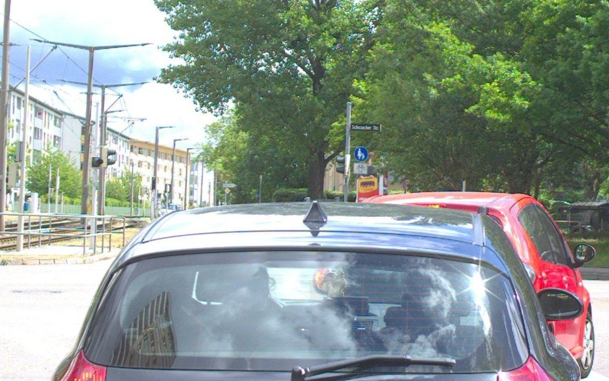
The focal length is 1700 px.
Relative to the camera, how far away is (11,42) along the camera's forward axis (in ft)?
206

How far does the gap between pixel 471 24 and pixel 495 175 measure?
562 cm

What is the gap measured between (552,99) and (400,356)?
39.0m

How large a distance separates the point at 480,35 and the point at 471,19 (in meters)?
1.70

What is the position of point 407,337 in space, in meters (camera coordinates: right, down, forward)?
(0.30, 0.42, 4.95)

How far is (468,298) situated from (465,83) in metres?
41.0

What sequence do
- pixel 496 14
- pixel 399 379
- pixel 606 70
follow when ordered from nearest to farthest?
pixel 399 379
pixel 606 70
pixel 496 14

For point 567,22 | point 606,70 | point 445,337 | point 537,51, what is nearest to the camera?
point 445,337

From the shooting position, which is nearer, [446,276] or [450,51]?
[446,276]

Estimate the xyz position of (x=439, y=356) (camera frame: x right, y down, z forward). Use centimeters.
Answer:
(39, 48, 499)

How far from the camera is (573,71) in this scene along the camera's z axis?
43.9 m

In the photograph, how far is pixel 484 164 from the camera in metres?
50.9

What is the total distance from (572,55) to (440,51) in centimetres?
934

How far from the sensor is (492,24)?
51592 mm

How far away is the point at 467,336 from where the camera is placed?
15.8 ft

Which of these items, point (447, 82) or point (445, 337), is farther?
point (447, 82)

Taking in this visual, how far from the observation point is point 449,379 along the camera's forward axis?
4458 mm

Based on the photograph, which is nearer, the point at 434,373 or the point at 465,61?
the point at 434,373

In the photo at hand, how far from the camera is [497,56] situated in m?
45.1

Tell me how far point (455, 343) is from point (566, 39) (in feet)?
136

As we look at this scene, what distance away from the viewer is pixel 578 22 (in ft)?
150

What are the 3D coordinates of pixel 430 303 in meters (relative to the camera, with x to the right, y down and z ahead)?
(0.43, 0.38, 5.83)

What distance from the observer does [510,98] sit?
4409cm
